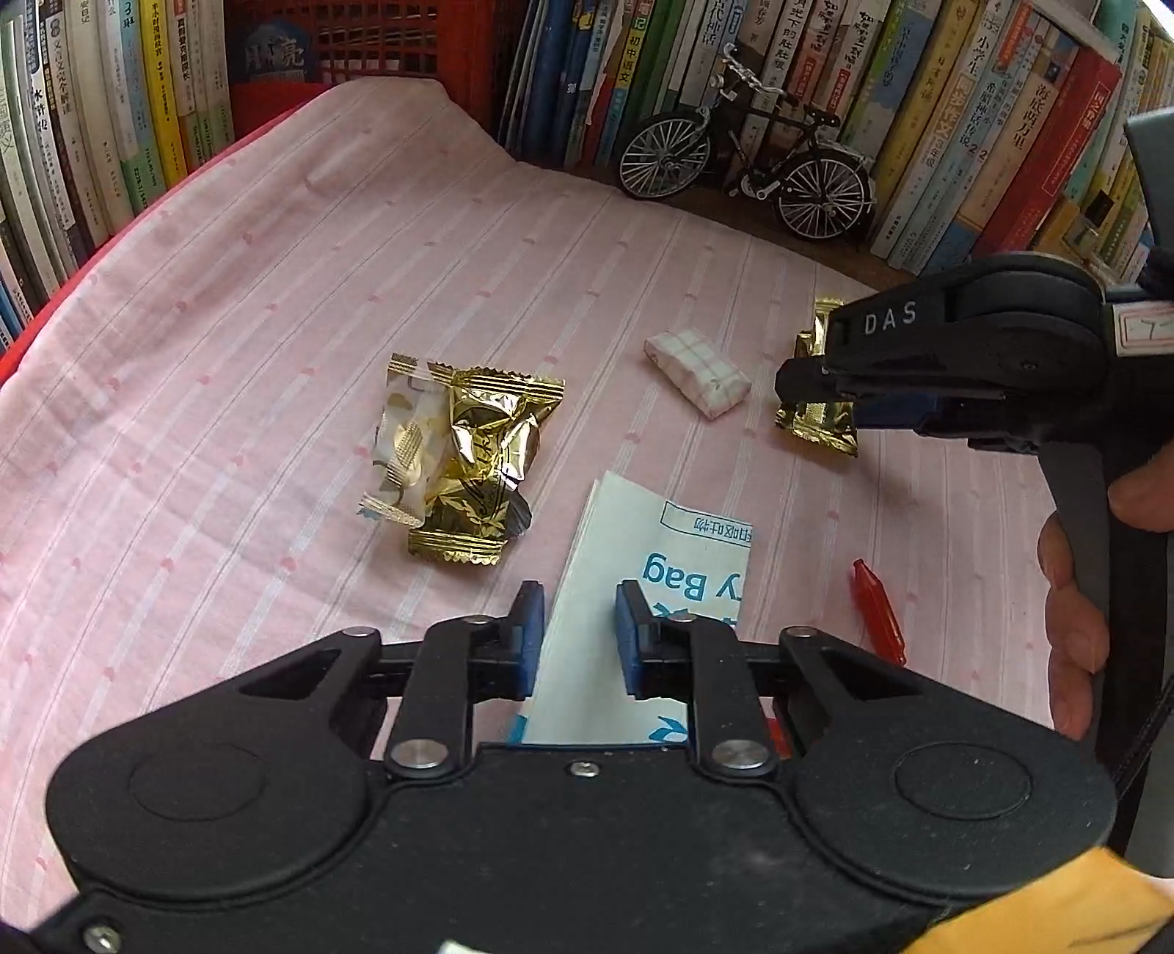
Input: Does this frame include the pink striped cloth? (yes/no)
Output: yes
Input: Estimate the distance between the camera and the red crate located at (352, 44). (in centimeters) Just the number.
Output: 26.4
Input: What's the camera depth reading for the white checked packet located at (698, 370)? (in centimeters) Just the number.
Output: 22.1
